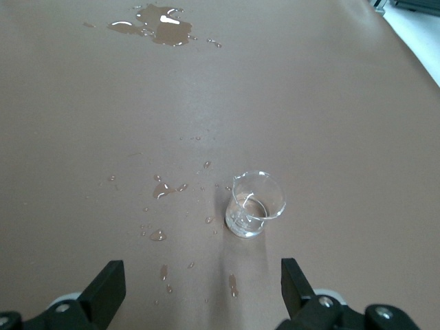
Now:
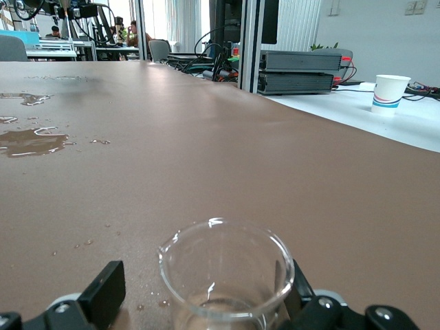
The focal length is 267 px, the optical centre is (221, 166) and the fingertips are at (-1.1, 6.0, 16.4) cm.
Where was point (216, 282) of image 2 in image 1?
[254, 193]
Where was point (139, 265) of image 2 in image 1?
[221, 163]
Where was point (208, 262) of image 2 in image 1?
[254, 185]
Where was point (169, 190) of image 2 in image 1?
[252, 115]
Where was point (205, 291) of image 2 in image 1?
[248, 195]
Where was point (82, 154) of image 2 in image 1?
[200, 54]
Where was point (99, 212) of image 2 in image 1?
[205, 117]
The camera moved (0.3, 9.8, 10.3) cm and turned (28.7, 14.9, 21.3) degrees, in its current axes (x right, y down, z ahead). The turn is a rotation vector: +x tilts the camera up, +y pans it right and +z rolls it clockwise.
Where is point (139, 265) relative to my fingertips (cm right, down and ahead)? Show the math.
Match in image 1: (221, 163)
Lens distortion: small
With the camera's turn undone = (221, 163) rotated by (-28.7, -14.9, -21.3) degrees = (172, 323)
Shift in y = 323 - 265 = 58 px
Pixels from centre = 323 - 166 = 157 px
Depth = (focal length * move down - pixels from centre * move ahead) / shift = (267 * 9.8 - 157 * 10.3) / 58 = (2616.6 - 1617.1) / 58 = 999.5 / 58 = 17.2 cm
Right of the camera = (x - centre x) * depth / focal length = (139 - 221) * 17.2 / 267 = -5.3 cm
Down from the camera = (y - centre y) * depth / focal length = (265 - 166) * 17.2 / 267 = 6.4 cm
Offset = (right, down, depth) - fingertips = (-5.3, 6.4, 17.2) - (-1.1, 6.0, 16.4) = (-4.2, 0.4, 0.8) cm
Would closing now pinch that exact spot? maybe
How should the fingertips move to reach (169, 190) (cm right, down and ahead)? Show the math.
Match in image 1: (252, 115)
Lens distortion: small
With the camera's turn undone = (252, 115) rotated by (-28.7, -14.9, -21.3) degrees = (187, 255)
Shift in y = 255 - 190 = 65 px
Pixels from centre = 255 - 166 = 89 px
Depth = (focal length * move down - pixels from centre * move ahead) / shift = (267 * 9.8 - 89 * 10.3) / 65 = (2616.6 - 916.7) / 65 = 1699.9 / 65 = 26.2 cm
Right of the camera = (x - centre x) * depth / focal length = (169 - 221) * 26.2 / 267 = -5.1 cm
Down from the camera = (y - centre y) * depth / focal length = (190 - 166) * 26.2 / 267 = 2.4 cm
Offset = (right, down, depth) - fingertips = (-5.1, 2.4, 26.2) - (-1.1, 6.0, 16.4) = (-4.0, -3.6, 9.8) cm
Would closing now pinch that exact spot? no
